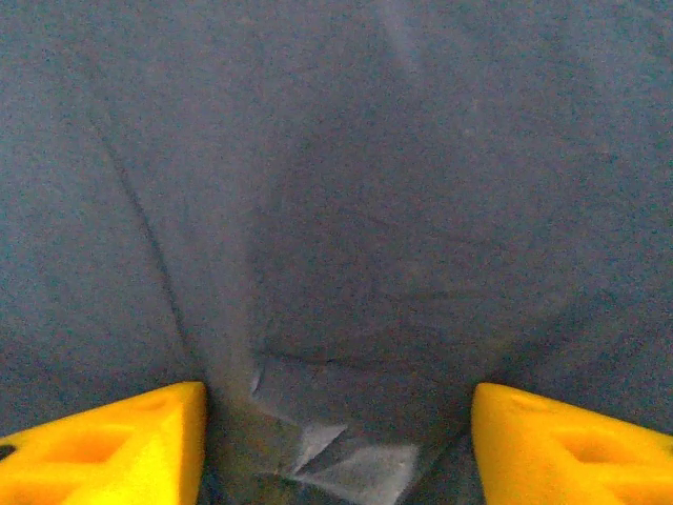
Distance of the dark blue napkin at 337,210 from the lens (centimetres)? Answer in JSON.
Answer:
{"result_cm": 8.2}
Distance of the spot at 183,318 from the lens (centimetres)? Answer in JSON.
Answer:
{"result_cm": 8.6}
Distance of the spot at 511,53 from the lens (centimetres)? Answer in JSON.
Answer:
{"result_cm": 7.9}
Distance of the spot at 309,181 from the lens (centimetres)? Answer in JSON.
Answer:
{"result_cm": 8.1}
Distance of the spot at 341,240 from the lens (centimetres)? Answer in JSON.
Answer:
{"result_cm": 8.2}
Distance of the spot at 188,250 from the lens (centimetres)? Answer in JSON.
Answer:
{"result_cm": 8.3}
